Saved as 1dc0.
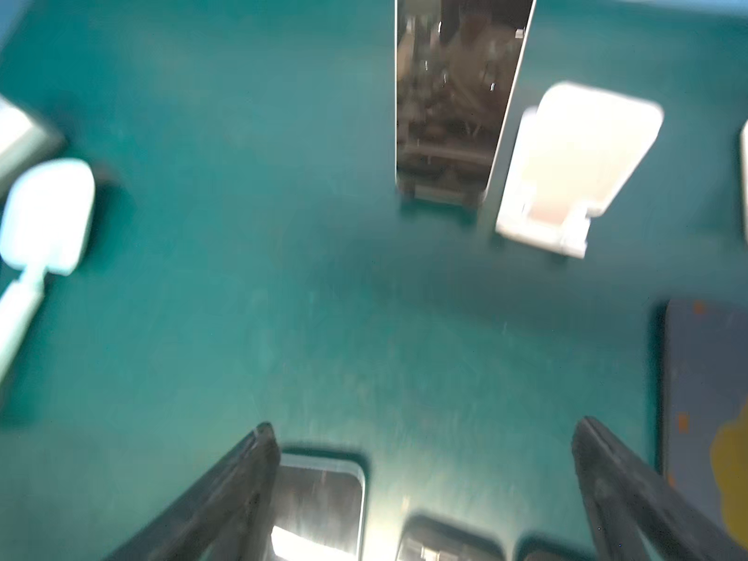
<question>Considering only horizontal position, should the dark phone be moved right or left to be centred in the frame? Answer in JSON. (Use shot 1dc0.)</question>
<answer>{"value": "left"}</answer>
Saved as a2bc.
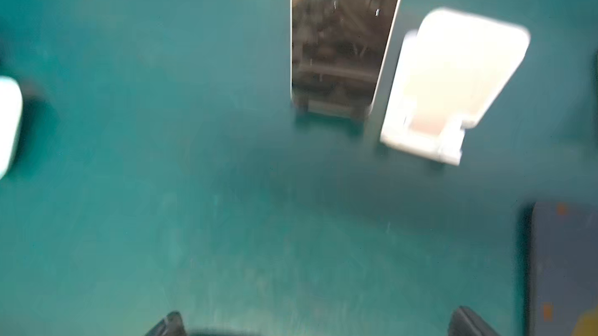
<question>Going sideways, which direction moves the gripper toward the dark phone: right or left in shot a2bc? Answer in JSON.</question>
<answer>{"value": "right"}</answer>
